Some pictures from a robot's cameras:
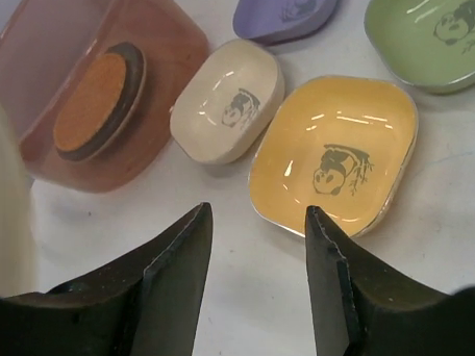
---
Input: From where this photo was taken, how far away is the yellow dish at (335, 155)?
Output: 14.5 inches.
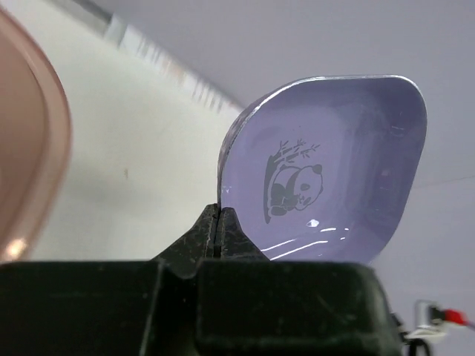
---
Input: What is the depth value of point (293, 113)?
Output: 6.5 inches.
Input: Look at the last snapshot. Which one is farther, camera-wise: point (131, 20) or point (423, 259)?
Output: Point (423, 259).
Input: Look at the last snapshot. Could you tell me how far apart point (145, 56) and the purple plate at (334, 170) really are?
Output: 14.5 inches.
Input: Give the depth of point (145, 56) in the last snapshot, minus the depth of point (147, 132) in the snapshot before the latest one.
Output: -4.9 inches.
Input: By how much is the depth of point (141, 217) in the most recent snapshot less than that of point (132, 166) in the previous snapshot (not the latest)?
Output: 7.7 inches.
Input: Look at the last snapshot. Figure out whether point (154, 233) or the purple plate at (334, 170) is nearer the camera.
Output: The purple plate at (334, 170).
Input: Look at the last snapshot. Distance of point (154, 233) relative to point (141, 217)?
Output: 1.1 inches.
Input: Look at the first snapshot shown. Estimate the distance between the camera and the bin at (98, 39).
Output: 16.9 inches.
